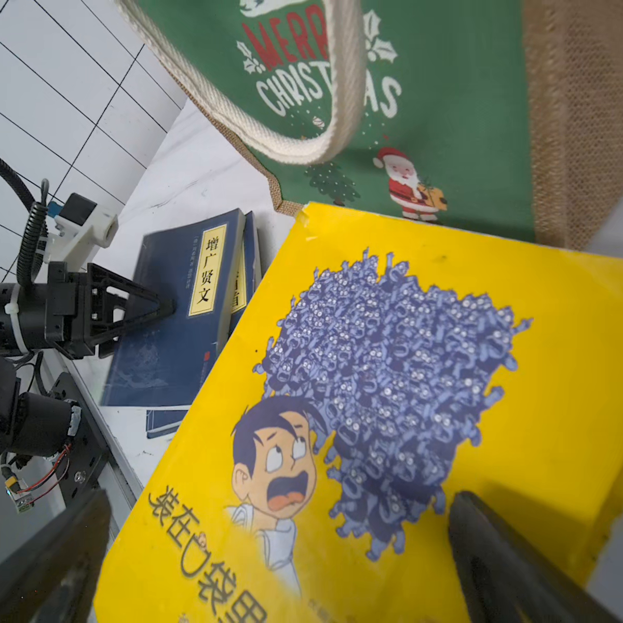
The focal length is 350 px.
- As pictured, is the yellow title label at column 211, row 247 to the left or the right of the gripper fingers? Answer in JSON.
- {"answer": "left"}
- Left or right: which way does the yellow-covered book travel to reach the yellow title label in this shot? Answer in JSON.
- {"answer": "left"}
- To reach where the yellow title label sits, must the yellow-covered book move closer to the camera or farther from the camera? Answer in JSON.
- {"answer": "farther"}
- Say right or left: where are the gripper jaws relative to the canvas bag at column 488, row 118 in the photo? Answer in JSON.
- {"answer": "left"}
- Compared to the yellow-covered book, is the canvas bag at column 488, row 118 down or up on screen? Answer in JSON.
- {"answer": "up"}
